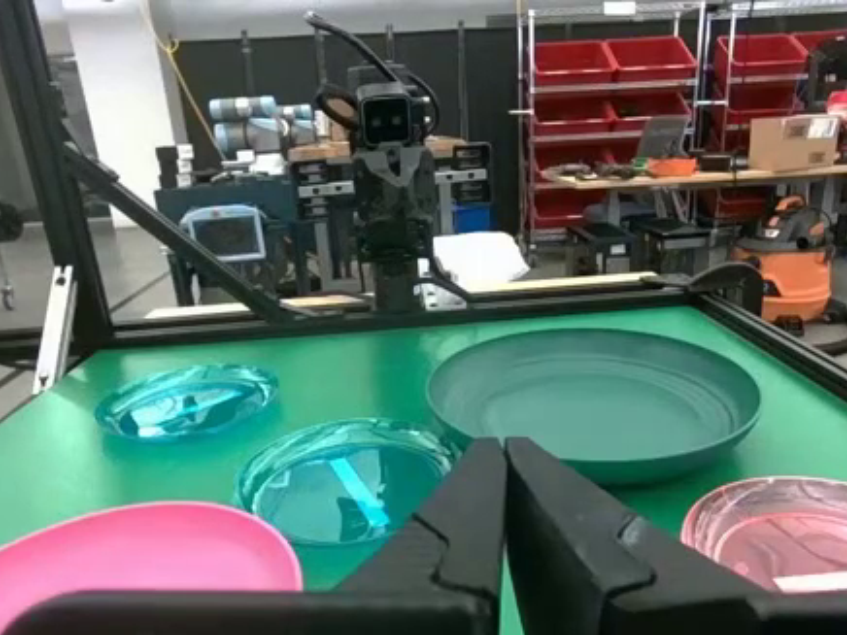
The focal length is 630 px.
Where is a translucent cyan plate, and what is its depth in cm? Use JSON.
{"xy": [187, 401], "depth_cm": 55.2}
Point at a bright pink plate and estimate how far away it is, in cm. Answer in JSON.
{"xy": [156, 544], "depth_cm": 36.9}
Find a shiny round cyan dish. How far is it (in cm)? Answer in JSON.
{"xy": [342, 476], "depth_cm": 44.6}
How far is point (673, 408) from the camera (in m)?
0.501
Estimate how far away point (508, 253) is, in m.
2.507
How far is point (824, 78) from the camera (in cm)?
405.6
